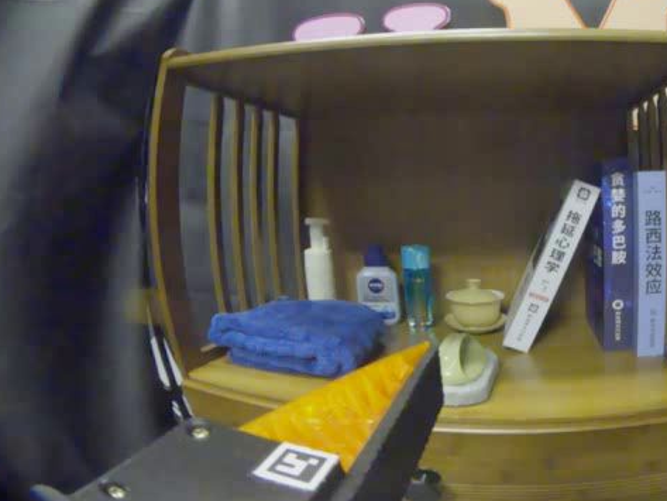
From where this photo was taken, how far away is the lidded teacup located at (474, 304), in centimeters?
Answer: Estimated at 60.0 cm.
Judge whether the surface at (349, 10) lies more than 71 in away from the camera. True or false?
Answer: false
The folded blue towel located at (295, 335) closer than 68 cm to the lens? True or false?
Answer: true
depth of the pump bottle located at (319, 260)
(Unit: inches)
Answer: That's 28.4 in.
